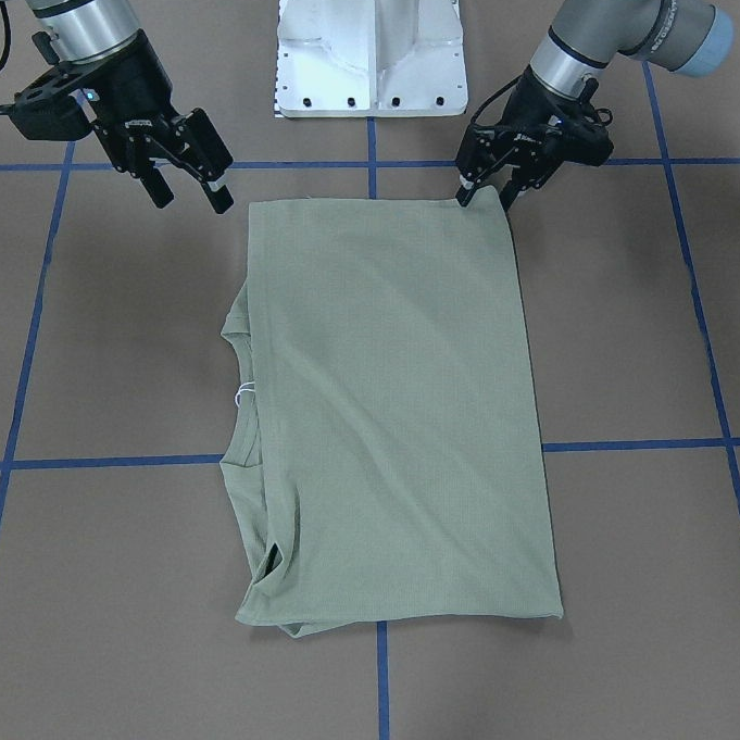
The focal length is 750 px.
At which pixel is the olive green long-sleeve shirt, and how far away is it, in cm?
(384, 451), 80.8 cm
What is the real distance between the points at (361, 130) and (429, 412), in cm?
42.0
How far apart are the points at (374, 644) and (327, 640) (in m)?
0.047
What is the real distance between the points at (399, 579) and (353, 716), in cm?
13.3
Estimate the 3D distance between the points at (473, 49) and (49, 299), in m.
0.663
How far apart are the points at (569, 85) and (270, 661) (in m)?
0.670
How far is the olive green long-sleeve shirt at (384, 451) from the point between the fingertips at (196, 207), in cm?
32.3
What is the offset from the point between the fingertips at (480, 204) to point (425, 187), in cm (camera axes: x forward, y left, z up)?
3.2, 7.1, 2.9
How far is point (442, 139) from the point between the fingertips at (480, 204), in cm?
13.0
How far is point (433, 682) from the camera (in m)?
0.739
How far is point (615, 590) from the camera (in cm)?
78.3
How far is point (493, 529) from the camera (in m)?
0.781
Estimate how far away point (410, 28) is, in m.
1.021
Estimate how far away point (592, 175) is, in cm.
100.9
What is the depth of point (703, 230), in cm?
97.8
